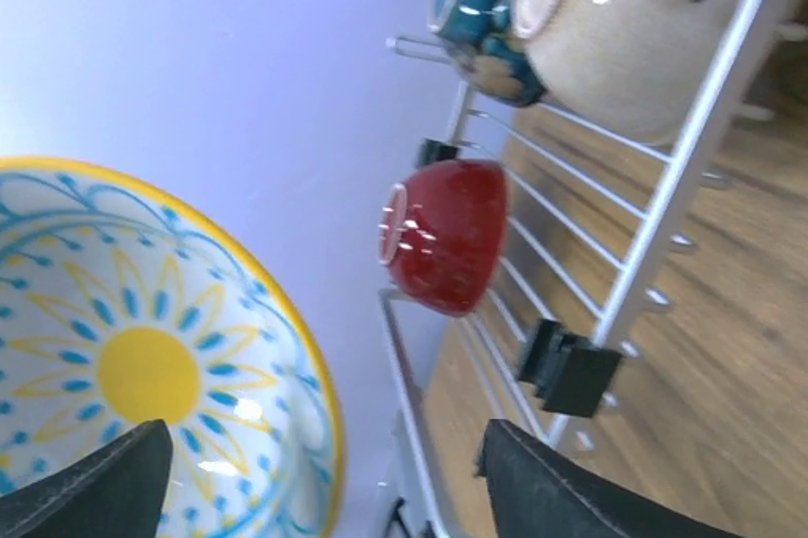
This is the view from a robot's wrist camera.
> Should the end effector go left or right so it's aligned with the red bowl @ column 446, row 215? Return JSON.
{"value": "right"}
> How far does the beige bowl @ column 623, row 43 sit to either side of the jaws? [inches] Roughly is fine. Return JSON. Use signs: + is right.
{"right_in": 4}
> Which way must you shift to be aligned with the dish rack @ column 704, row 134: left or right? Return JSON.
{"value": "right"}
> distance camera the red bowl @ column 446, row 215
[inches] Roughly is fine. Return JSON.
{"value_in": 16}
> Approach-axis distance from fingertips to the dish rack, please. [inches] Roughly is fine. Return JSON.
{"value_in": 4}
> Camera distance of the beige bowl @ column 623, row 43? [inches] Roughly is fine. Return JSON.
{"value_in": 8}
